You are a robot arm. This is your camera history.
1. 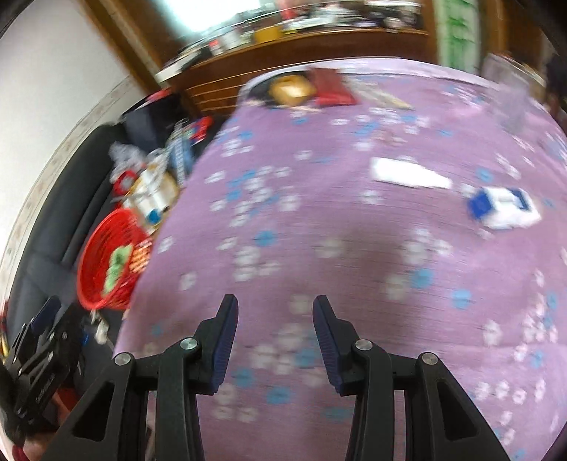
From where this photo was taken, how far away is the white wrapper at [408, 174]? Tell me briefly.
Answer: Around 24.2 centimeters.
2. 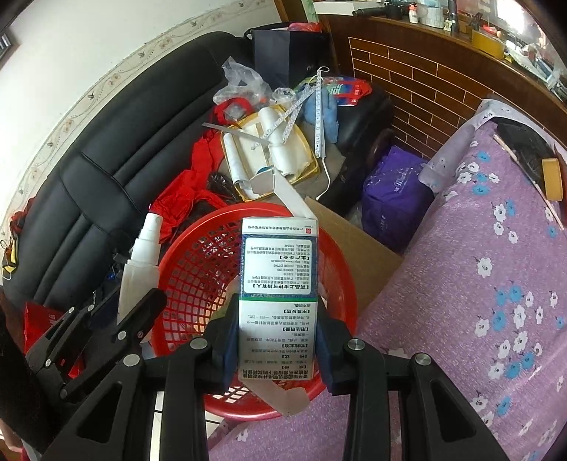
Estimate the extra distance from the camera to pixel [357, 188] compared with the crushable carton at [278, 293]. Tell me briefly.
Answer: 71.5 centimeters, approximately.
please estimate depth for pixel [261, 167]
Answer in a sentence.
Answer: I'd estimate 64.9 centimeters.
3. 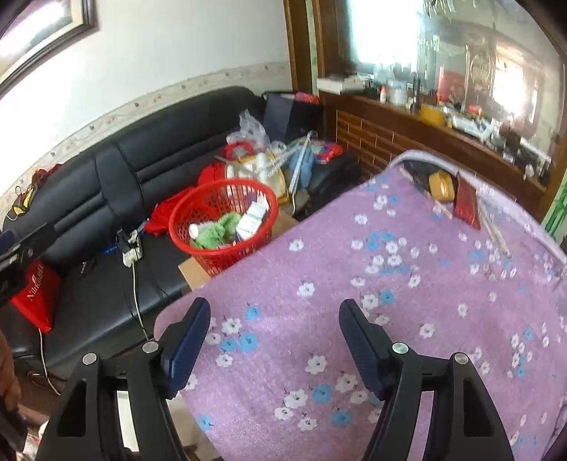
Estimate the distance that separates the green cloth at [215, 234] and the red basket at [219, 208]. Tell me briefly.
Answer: roughly 9.2 centimeters
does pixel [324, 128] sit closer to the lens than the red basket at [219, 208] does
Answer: No.
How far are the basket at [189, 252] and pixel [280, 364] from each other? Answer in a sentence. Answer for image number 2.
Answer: It's about 18.9 centimeters.
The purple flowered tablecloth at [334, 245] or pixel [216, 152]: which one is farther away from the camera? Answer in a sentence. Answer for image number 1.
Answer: Pixel [216, 152] is farther.
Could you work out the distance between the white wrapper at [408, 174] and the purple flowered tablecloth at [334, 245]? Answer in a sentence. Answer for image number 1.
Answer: My estimate is 12.8 centimeters.
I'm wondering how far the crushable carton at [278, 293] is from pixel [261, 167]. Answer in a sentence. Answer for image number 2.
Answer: It comes to 59.7 centimeters.
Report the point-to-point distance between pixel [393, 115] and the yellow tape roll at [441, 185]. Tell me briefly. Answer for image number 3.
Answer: Around 55.9 centimeters.
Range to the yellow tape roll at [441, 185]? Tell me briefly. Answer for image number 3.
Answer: Estimated at 41.8 centimeters.
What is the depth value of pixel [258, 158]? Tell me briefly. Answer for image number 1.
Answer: About 36.7 centimeters from the camera.
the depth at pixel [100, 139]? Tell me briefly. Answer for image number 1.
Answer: 87.7 centimeters, roughly.
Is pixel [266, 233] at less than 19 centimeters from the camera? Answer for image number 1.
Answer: No.
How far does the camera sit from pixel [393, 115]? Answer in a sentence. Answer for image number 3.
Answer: The camera is 80.2 centimeters from pixel [393, 115].
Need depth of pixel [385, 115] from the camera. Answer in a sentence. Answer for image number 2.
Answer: It's 74.1 centimeters away.
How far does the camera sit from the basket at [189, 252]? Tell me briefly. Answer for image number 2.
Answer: Depth: 24.2 centimeters.
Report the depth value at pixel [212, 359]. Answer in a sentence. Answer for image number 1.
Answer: It's roughly 6.8 centimeters from the lens.
